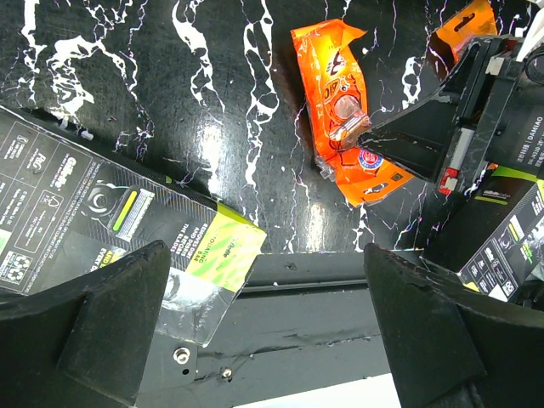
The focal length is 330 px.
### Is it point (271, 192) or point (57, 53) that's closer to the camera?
Going with point (57, 53).

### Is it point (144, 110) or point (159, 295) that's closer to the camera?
Going with point (159, 295).

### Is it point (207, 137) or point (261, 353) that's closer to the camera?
Going with point (207, 137).

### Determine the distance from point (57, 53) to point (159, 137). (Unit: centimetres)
Around 8.2 centimeters, point to point.

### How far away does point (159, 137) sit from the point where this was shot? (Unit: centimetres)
Approximately 25.4 centimeters.

